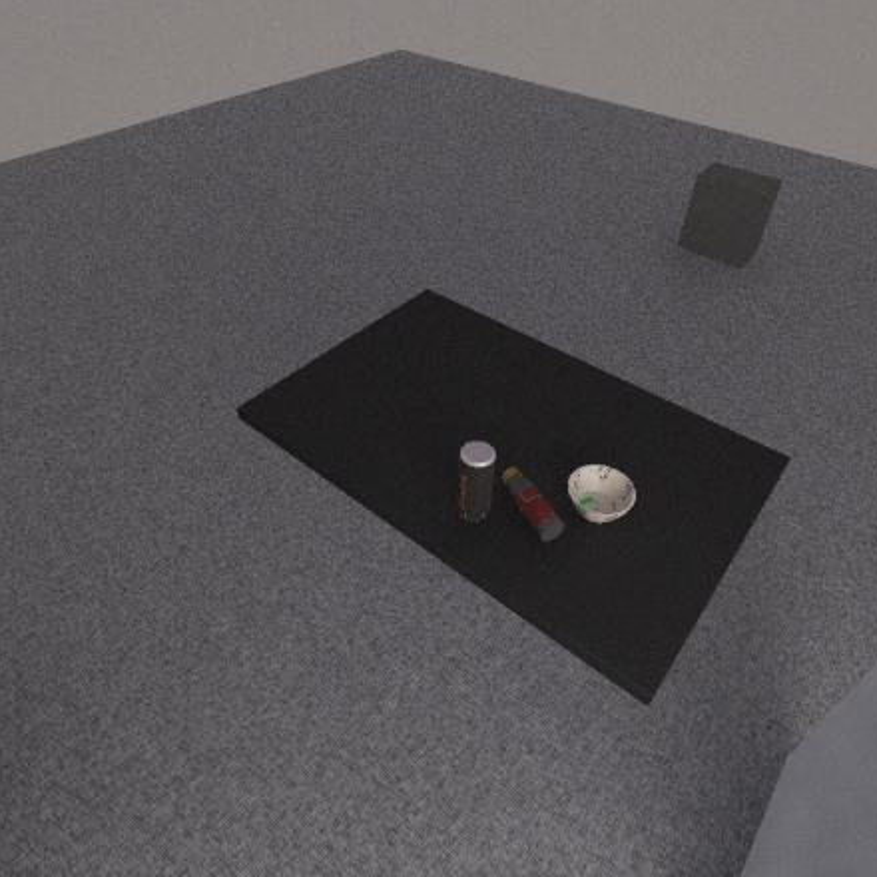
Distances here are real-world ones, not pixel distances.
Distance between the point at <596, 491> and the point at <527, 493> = 132 mm
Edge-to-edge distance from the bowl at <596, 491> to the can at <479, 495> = 121 mm
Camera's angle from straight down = 45°
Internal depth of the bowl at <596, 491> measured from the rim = 39 mm
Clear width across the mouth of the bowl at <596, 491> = 98 mm
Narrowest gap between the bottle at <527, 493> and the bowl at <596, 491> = 33 mm
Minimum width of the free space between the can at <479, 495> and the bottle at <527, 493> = 34 mm
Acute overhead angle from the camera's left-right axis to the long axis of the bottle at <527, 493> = 64°
